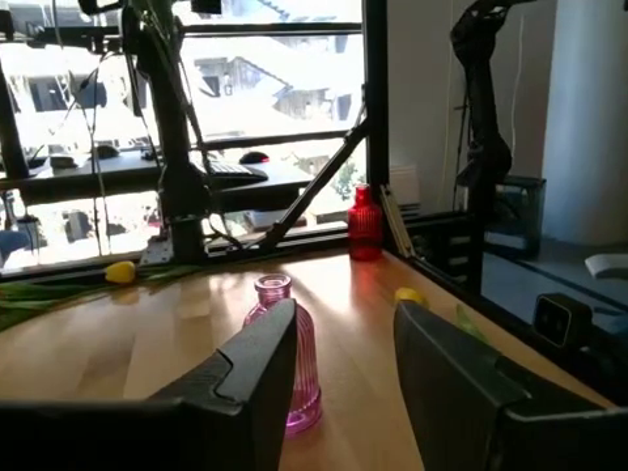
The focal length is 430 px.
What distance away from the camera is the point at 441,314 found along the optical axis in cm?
54.2

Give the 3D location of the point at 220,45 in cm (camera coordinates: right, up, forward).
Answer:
(-70.1, 142.2, 316.7)

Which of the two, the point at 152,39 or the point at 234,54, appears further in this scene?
the point at 234,54

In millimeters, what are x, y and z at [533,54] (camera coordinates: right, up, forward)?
(1725, 1428, 3348)

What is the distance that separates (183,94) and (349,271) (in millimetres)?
394

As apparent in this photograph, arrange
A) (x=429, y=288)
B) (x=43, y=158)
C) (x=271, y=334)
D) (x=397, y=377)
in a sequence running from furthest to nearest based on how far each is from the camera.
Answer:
(x=43, y=158)
(x=429, y=288)
(x=397, y=377)
(x=271, y=334)

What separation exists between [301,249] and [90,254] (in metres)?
0.48

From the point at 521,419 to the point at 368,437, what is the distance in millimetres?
330

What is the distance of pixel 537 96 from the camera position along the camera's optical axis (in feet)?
11.23

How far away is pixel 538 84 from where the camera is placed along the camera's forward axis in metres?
3.40

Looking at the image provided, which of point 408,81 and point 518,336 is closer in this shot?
point 518,336

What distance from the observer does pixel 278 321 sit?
8.8cm

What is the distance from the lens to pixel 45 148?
43.60 inches

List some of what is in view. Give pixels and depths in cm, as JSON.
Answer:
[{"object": "pink vase", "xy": [306, 366], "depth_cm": 36.4}]

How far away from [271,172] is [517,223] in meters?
2.79

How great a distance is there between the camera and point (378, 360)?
45.6 centimetres

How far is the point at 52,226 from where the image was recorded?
3.507ft

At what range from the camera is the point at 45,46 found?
1.01m
